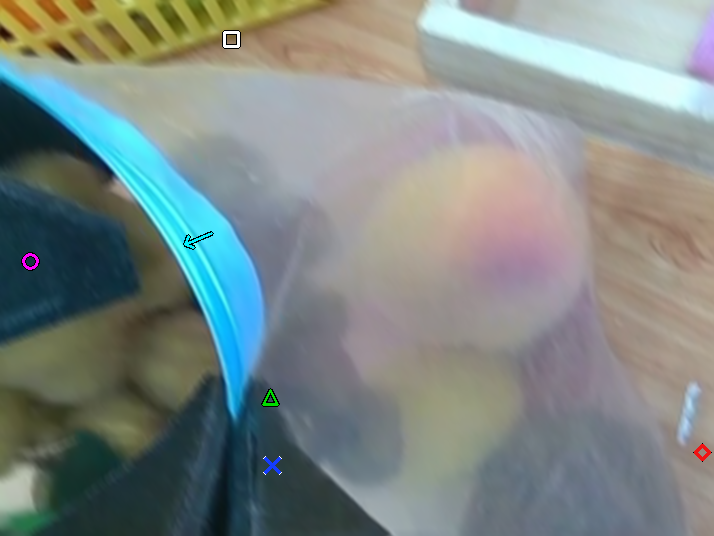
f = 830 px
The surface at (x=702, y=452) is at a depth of 14.2 inches.
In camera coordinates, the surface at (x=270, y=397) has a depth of 5.2 inches.
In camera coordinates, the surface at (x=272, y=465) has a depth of 3.9 inches.
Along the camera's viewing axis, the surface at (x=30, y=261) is 4.7 inches out.
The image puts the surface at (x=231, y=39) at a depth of 17.9 inches.
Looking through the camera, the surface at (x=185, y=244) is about 5.0 inches away.
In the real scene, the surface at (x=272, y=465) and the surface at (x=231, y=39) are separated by 15.4 inches, point to point.
